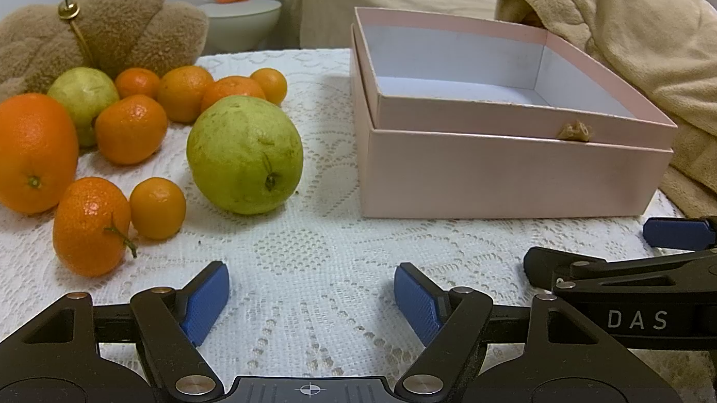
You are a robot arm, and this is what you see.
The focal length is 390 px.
**The stemmed tangerine — depth?**
14.0cm or so.

**I'm trying to tell which is farther from the camera, the smaller green guava located at (83, 94) or the large orange located at (28, 151).**
The farther one is the smaller green guava.

**To grasp the big green guava located at (245, 154), what opening width is needed?**
Around 5.8cm, I'd say.

**For the brown plush toy and the tiny orange located at (158, 208), which is farther from the camera?**
The brown plush toy is farther.

